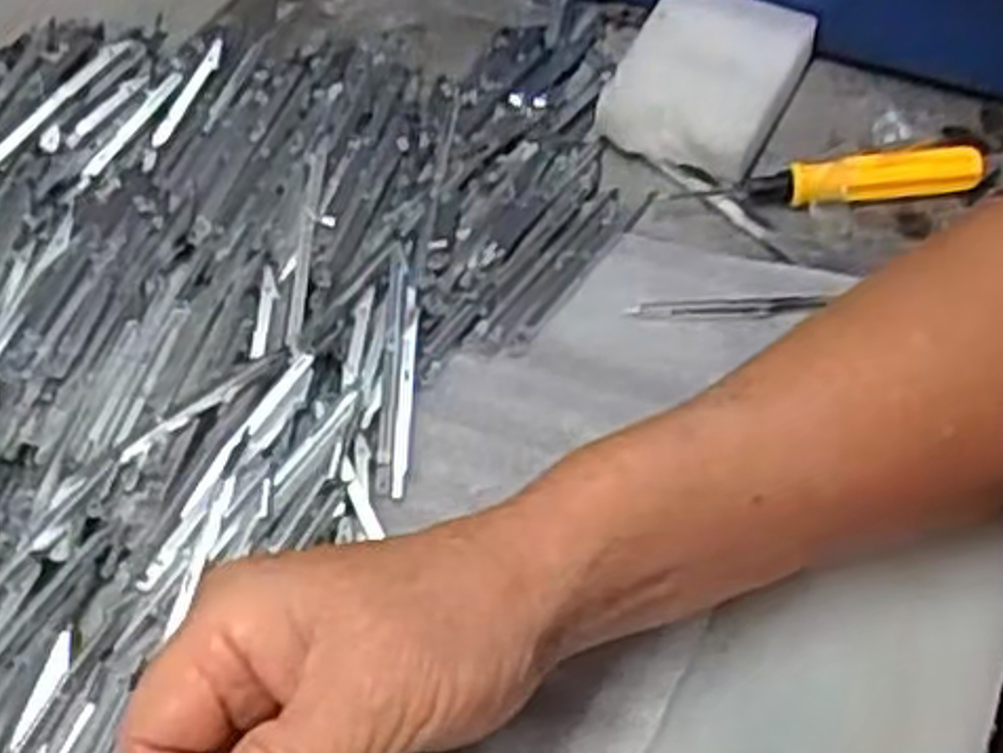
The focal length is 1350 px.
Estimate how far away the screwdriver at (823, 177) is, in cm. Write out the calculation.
Edge pixels: (693, 193), (986, 160)
Actual span across the line of sight ≈ 10.9 cm
Apparent span = √((986 - 693)² + (193 - 160)²) = 295 px
Distance = focal length · actual span / apparent span = 1350 · 10.9 / 295 = 49.9 cm
